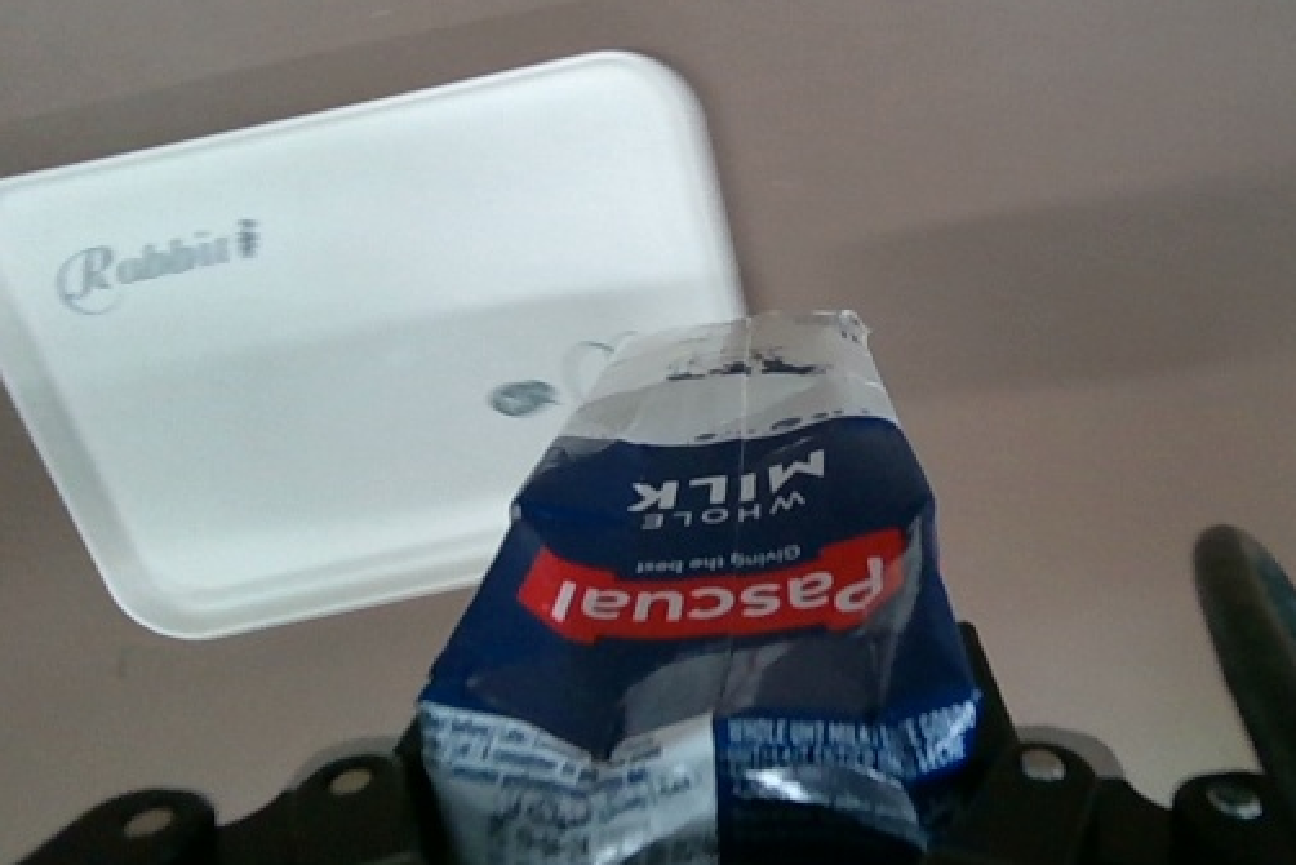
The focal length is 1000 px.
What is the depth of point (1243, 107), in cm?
42.2
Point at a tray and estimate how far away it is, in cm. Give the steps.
Pixel: (347, 347)
Edge pixels: (27, 427), (737, 275)
Size in the image = sqrt((737 - 27)**2 + (427 - 275)**2) = 726 px
Physical size ~ 31.1 cm
Depth = focal length * physical size / size in the image = 1000 * 31.1 / 726 = 42.8 cm
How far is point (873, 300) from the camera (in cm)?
43.9
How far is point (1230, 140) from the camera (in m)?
0.427
